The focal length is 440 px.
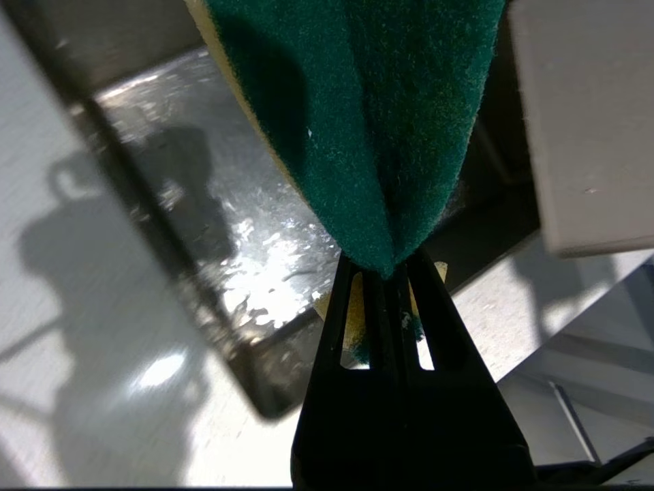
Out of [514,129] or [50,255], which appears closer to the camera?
[50,255]

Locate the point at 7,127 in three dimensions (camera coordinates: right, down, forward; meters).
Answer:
(-0.232, -0.086, 0.331)

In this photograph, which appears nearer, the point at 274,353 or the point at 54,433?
the point at 54,433

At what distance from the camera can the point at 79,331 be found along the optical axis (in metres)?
0.34

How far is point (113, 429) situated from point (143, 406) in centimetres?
2.6

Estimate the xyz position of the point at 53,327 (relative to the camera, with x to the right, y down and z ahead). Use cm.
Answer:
(-20.2, 6.1, 33.3)

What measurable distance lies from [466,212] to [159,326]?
444mm

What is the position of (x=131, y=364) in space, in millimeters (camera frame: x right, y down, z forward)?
(-153, 93, 349)

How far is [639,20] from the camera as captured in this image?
1.066ft

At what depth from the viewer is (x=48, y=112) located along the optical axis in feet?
1.12

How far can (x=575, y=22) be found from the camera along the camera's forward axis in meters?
0.36

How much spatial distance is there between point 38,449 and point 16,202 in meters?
0.18

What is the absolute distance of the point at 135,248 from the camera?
0.36 metres

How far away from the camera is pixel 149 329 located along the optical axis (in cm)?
35.6

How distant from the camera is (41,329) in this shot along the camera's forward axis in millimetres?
330

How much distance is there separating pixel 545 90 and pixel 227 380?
1.188 feet

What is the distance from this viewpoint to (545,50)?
0.37 m

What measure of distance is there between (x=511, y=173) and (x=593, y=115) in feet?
1.00

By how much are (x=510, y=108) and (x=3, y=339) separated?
2.012 feet

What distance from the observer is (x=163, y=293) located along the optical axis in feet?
1.19

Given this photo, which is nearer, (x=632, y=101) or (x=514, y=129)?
(x=632, y=101)
